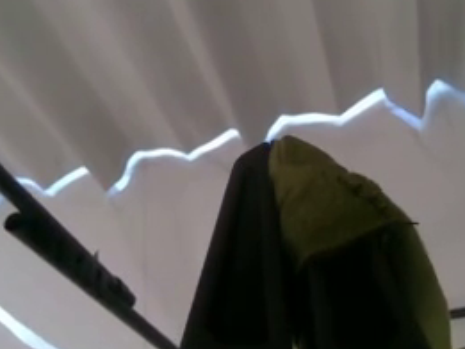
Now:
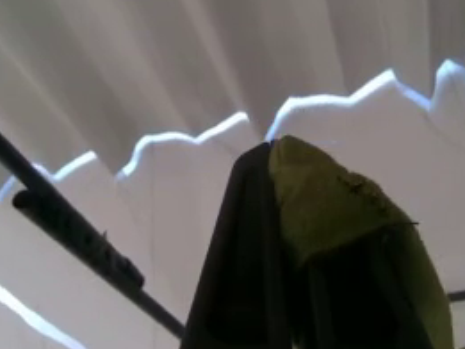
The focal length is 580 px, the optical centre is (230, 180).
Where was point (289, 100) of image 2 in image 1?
[281, 118]
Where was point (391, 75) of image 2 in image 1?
[381, 94]
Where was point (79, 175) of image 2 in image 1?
[71, 190]
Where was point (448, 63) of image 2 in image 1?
[437, 82]
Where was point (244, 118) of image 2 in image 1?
[236, 135]
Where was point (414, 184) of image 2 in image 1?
[404, 202]
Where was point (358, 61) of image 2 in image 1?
[349, 79]
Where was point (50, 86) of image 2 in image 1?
[43, 102]
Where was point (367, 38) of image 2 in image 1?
[358, 57]
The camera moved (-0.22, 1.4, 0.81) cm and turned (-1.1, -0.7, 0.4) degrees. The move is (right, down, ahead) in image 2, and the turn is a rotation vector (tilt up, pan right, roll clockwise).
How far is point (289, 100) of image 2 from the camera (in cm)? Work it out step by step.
In image 1: (281, 118)
Lens distortion: small
Corrected for the turn = (281, 118) rotated by (1.1, 0.7, -0.4) degrees = (288, 106)
Shift in y = 106 - 100 = 6 px, too small to triangulate
Depth ≈ 150.9 cm
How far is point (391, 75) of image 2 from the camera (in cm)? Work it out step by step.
In image 1: (381, 94)
Lens distortion: small
Corrected for the turn = (381, 94) rotated by (1.1, 0.7, -0.4) degrees = (388, 81)
Shift in y = 81 - 75 = 6 px, too small to triangulate
Depth ≈ 146.6 cm
